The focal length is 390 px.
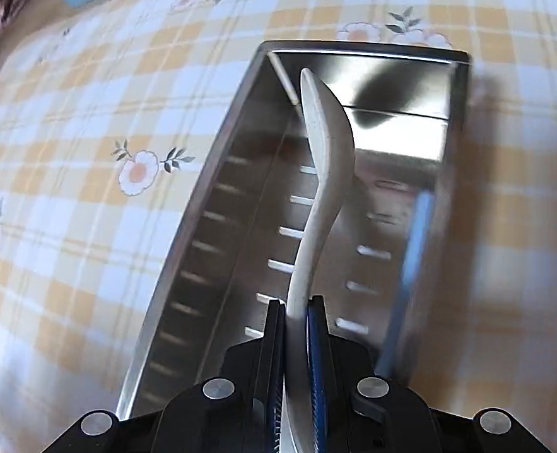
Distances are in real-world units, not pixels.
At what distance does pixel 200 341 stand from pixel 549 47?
0.782 feet

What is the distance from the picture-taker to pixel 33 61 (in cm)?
36.9

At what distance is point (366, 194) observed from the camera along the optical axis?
17.1cm

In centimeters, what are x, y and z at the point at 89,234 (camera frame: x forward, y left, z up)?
(22.2, 11.7, -0.5)

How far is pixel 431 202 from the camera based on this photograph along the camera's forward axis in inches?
4.70

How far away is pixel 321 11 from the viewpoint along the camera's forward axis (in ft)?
0.74

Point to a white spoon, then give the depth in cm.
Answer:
[327, 155], 12.5 cm

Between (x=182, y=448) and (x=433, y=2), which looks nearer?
(x=182, y=448)

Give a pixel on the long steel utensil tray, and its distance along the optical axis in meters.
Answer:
[200, 231], 0.151 meters

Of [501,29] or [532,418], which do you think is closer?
[532,418]

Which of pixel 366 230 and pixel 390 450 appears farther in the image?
pixel 366 230

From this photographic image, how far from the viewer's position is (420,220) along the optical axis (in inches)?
6.20

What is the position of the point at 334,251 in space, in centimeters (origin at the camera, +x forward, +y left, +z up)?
(16.6, -2.4, -1.1)

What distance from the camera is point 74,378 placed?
0.623ft

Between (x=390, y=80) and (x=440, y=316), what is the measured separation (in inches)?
4.03

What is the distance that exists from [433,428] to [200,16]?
30.1cm

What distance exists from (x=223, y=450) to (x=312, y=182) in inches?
5.28

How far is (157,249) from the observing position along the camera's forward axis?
0.20 m

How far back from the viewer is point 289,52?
166mm
